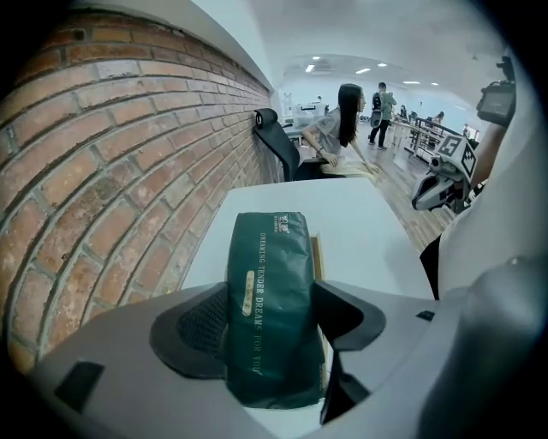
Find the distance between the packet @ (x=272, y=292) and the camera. 8.3 centimetres
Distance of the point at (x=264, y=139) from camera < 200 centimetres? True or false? true
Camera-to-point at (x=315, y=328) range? 7.4 centimetres
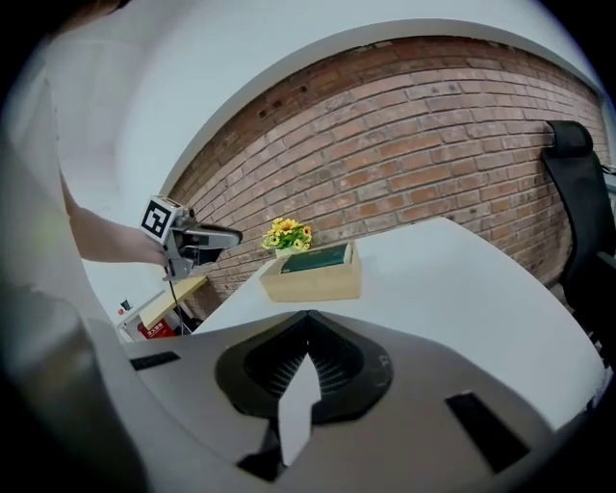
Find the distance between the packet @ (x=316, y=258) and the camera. 32.1 centimetres
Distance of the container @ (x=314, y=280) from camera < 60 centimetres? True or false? true
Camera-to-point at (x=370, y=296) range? 26.6 centimetres
